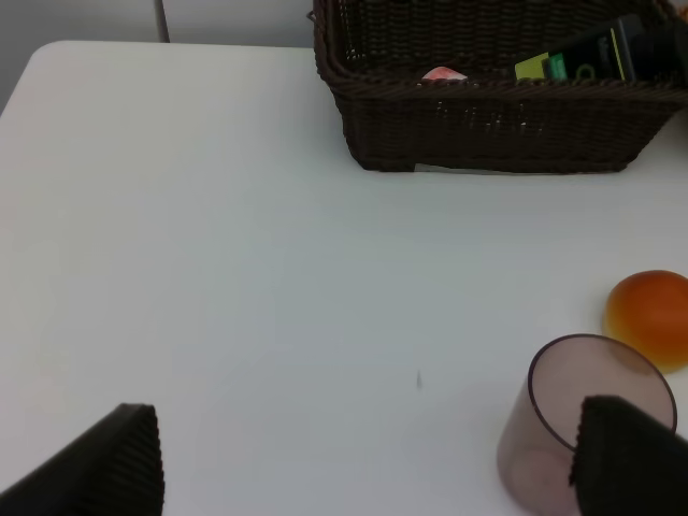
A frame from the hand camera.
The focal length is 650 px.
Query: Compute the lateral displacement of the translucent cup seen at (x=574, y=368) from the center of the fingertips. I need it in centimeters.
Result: Right 11.3 centimeters
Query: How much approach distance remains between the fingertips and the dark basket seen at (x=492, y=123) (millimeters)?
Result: Approx. 394 millimeters
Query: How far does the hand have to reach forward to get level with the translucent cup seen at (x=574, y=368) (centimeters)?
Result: Approx. 18.6 centimeters
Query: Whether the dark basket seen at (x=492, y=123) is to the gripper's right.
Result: Yes
